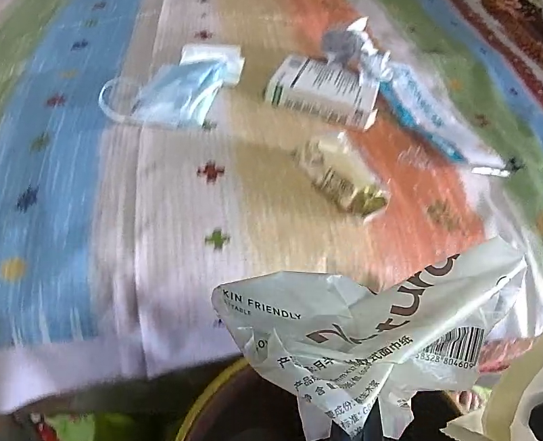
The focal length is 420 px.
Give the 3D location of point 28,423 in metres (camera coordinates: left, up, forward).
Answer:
(0.329, -0.231, 0.423)

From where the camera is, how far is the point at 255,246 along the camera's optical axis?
0.277 m

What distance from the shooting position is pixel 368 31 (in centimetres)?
55.3

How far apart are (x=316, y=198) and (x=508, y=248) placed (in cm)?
17.4

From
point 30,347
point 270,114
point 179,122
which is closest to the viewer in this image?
point 30,347

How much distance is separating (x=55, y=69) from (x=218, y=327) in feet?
1.074

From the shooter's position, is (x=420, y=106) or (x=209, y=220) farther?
(x=420, y=106)

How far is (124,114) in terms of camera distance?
0.340 metres

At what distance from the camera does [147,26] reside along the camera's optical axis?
448 mm

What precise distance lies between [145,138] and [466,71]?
1.553 feet

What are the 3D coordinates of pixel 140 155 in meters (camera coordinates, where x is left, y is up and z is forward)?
(0.102, 0.053, 0.311)

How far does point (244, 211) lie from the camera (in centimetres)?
28.9

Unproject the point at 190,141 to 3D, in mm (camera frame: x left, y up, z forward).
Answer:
(66, 65, 327)

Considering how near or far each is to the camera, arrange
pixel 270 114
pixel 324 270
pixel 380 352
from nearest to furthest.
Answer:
pixel 380 352 → pixel 324 270 → pixel 270 114

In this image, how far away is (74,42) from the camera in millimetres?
414

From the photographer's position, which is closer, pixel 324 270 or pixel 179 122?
pixel 324 270

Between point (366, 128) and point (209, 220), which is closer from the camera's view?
point (209, 220)

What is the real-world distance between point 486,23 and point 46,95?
0.858 metres

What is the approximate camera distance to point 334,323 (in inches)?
5.00

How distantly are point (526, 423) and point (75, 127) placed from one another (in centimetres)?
37.1

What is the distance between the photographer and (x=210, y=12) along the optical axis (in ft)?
1.611

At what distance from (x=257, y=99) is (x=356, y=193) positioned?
15.6 cm

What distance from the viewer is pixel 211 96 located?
35.3 cm
